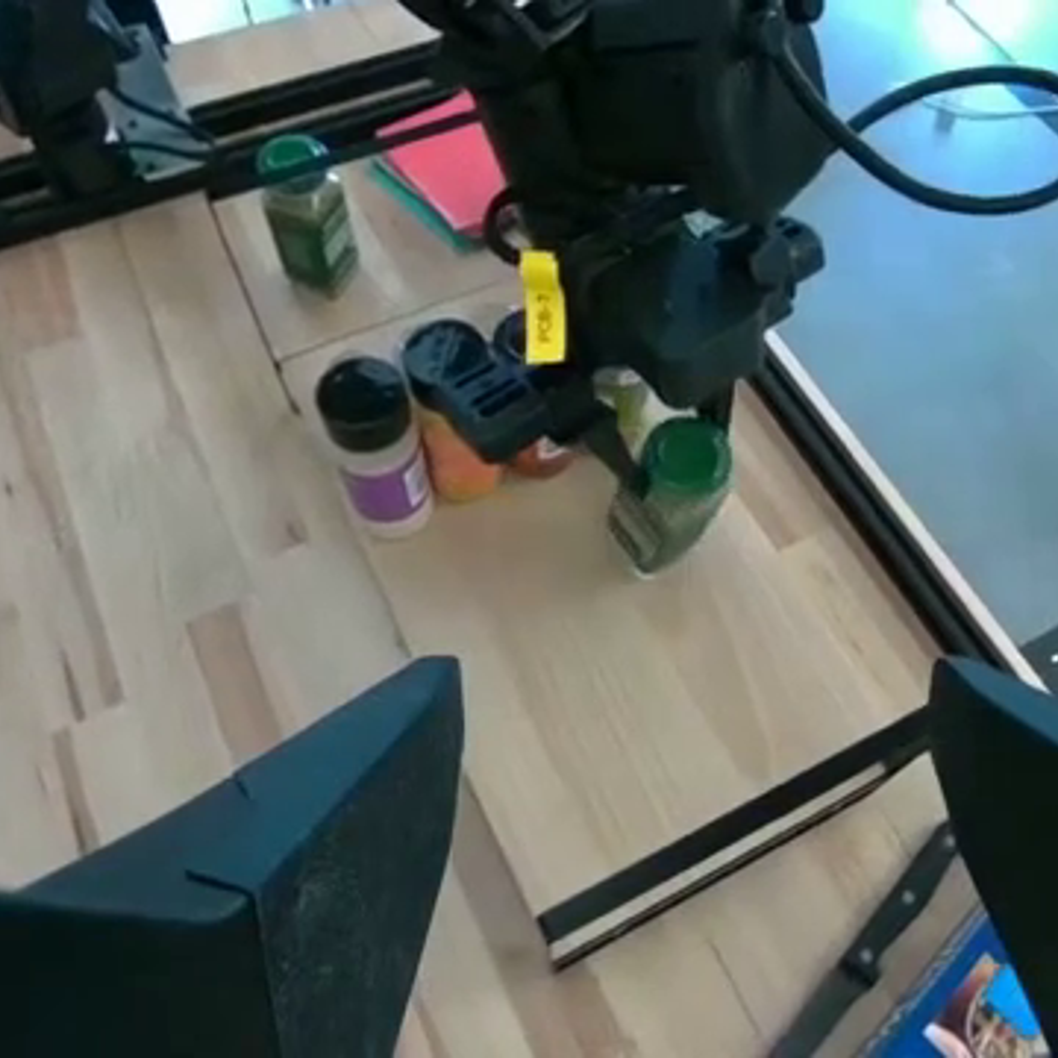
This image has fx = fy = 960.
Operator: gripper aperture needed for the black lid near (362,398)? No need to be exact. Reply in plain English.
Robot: The width of the black lid near (362,398) is 4 centimeters.
